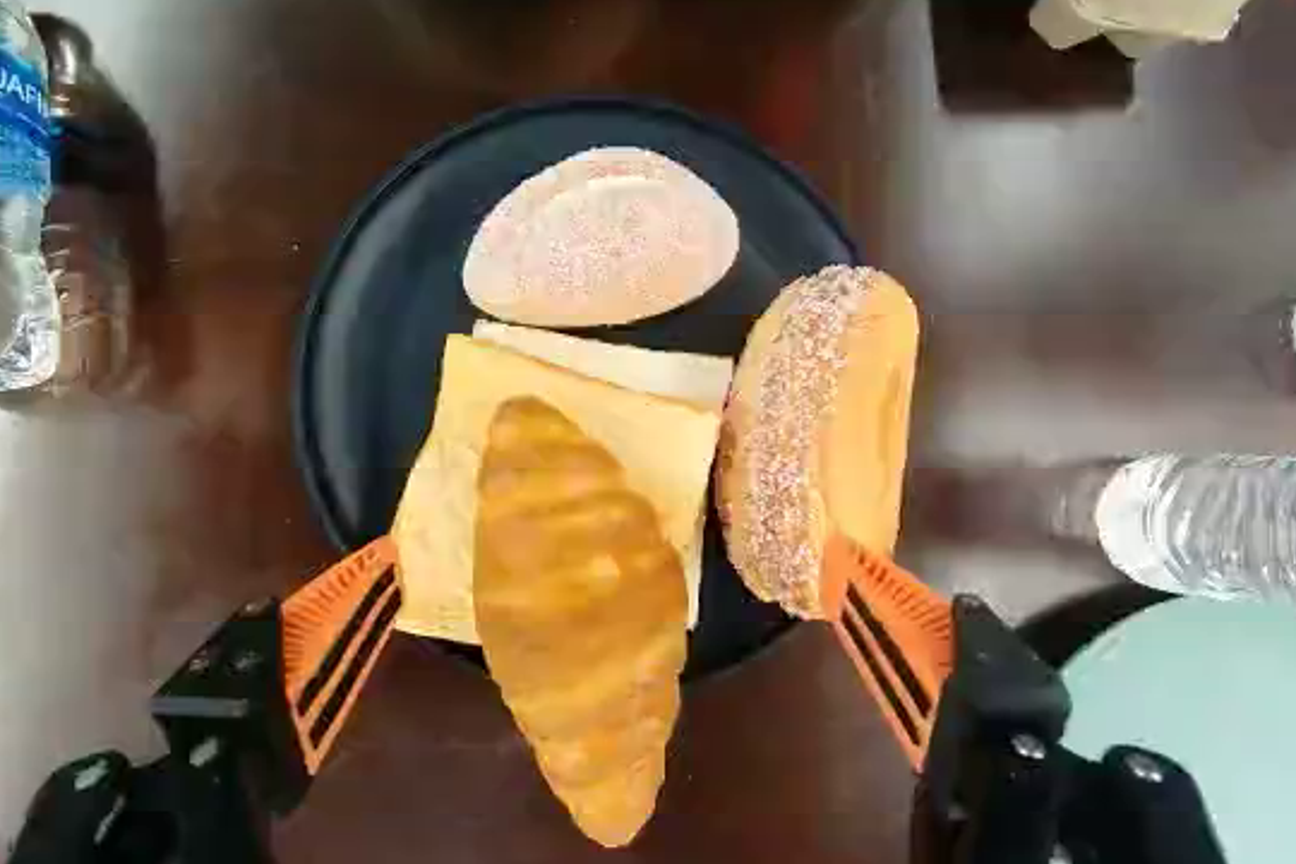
[request] For a two-finger grasp, how wide is the croissant?
[reply] 6.4 centimeters.
[request] What would a ruler say the croissant is, lengthwise?
[reply] 12.6 centimeters.
[request] Compute the depth of the black plate in camera coordinates.
[reply] 24.2 centimeters.
[request] What is the distance between the black plate and the croissant, measured point to point?
[reply] 17.4 centimeters.
